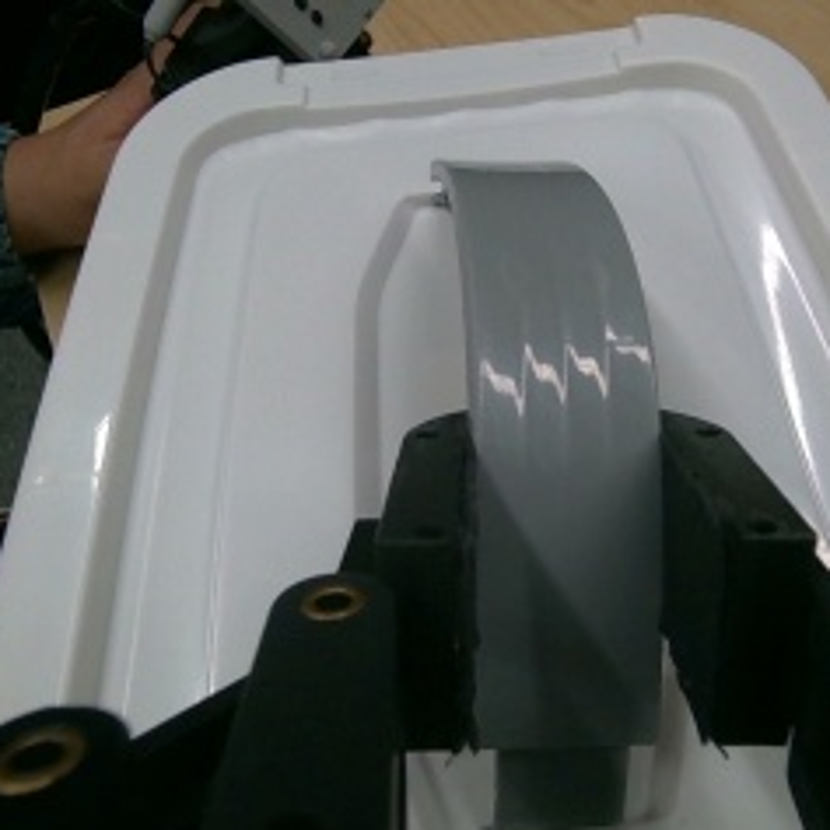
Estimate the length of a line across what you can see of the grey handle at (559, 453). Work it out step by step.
Physical span ≈ 2.3 cm
Edge pixels: (477, 459), (655, 446)
Span in pixels = sqrt((655 - 477)^2 + (459 - 446)^2) = 178 px
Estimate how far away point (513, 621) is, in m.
0.095
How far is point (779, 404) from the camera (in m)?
0.193
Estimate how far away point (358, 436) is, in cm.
20.2
